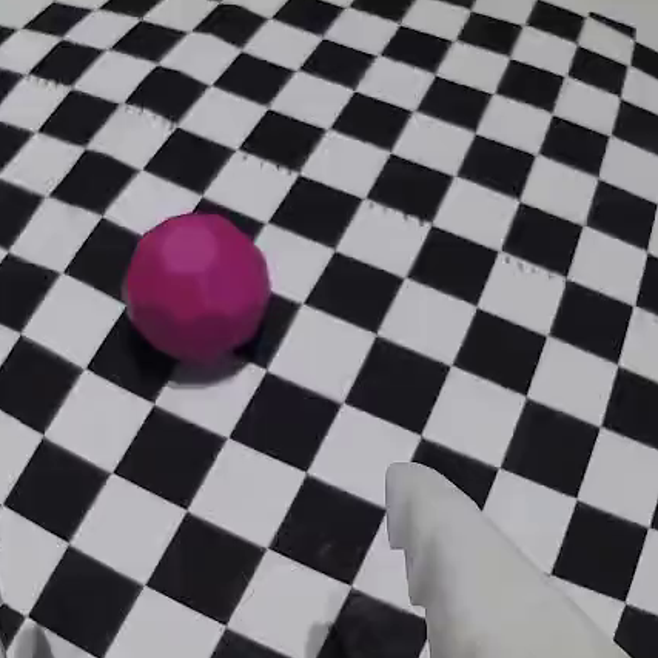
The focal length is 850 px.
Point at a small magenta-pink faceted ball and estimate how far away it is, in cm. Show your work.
Location: (198, 292)
Edge pixels: (151, 230), (241, 343)
Size in the image = sqrt((241 - 151)**2 + (343 - 230)**2) = 144 px
Real size ~ 3.3 cm
Distance from the camera = focal length * real size / size in the image = 850 * 3.3 / 144 = 19.5 cm
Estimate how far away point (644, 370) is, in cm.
20.6
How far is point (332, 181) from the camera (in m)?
0.234
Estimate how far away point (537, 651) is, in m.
0.073
